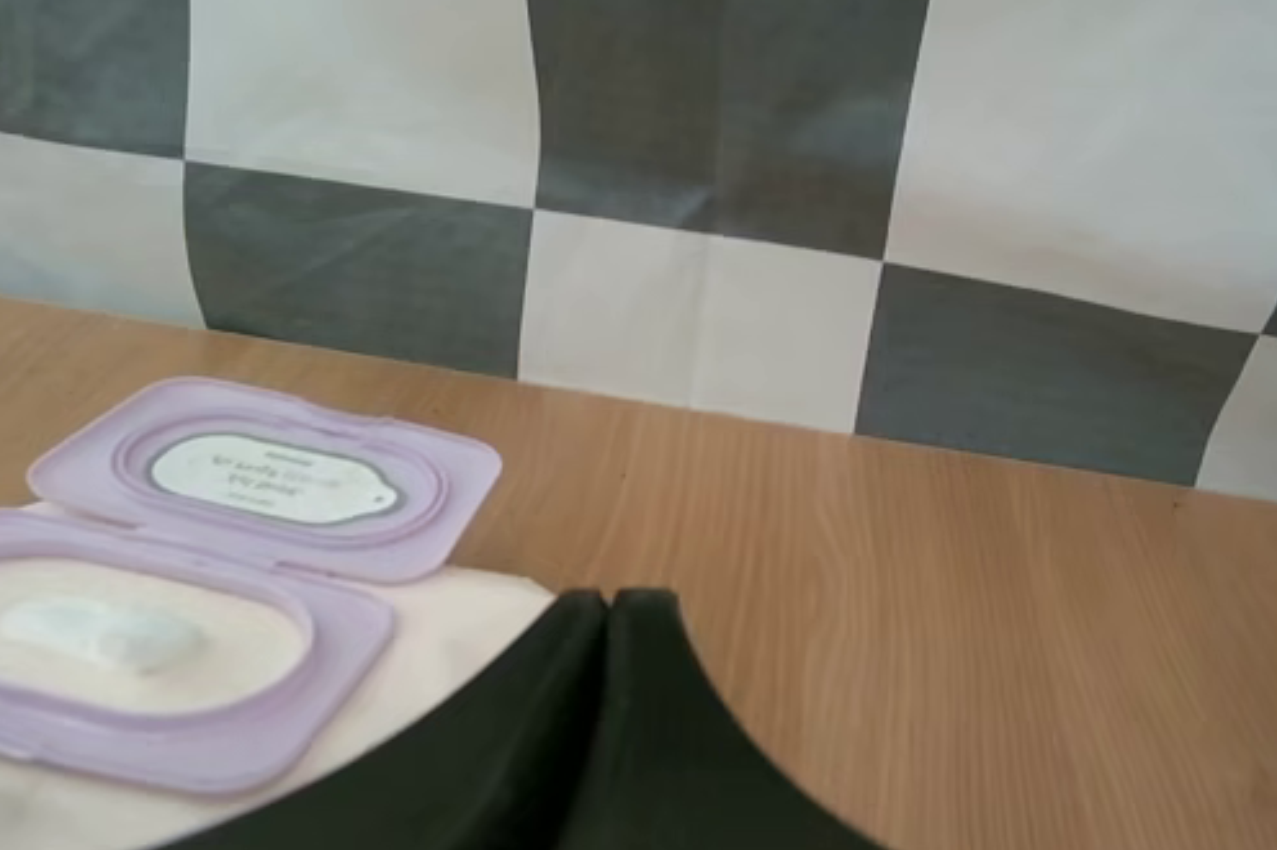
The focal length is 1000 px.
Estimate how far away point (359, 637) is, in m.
0.217
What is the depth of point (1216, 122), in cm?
37.0
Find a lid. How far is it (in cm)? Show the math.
Location: (256, 477)
Edge pixels: (75, 435), (464, 525)
Size in pixels = √((464 − 75)² + (525 − 435)²) = 399 px
True size ≈ 10.7 cm
Depth = focal length × true size / size in pixels = 1000 × 10.7 / 399 = 26.8 cm
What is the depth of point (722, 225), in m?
0.429
